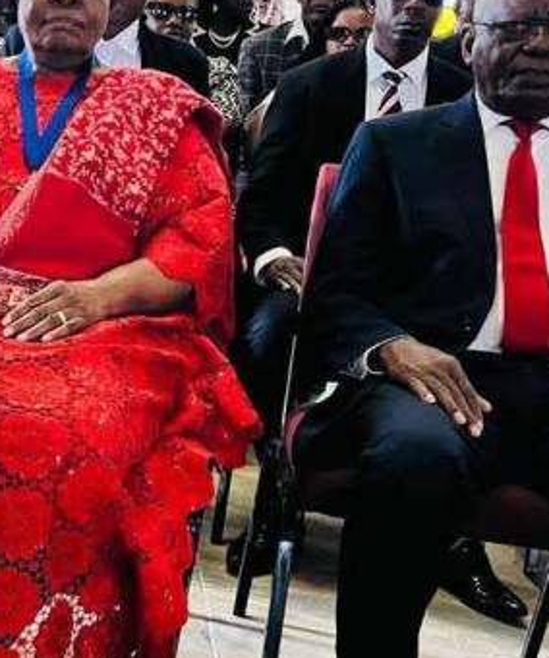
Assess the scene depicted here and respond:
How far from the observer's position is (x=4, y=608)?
1.61m

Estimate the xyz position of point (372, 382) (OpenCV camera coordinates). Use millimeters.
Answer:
(164, 90, 1915)

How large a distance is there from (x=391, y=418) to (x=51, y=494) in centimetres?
54

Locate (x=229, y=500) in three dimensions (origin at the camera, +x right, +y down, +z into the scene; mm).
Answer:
(-133, 502, 3305)

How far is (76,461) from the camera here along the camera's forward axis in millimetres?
1641

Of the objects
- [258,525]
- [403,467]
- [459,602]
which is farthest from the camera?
[459,602]

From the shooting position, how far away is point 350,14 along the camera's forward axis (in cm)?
392

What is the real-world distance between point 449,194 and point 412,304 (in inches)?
8.2

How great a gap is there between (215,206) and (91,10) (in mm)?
439

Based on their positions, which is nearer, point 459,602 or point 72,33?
point 72,33

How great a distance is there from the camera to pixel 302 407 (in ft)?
6.87

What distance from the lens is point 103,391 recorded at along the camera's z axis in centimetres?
176

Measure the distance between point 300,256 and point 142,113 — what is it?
2.61ft

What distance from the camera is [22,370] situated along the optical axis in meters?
1.76

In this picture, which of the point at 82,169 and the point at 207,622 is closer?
the point at 82,169

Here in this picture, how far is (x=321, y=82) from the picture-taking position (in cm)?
297

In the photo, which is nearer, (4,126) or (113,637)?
(113,637)

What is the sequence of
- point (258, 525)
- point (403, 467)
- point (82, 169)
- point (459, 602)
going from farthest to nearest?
point (459, 602)
point (258, 525)
point (82, 169)
point (403, 467)

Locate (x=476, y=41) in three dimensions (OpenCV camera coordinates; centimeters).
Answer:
(38, -54, 215)

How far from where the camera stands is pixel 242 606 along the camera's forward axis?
8.21ft

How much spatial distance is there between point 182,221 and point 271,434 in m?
0.72

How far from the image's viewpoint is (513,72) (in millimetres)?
2096

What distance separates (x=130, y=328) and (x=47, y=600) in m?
0.50
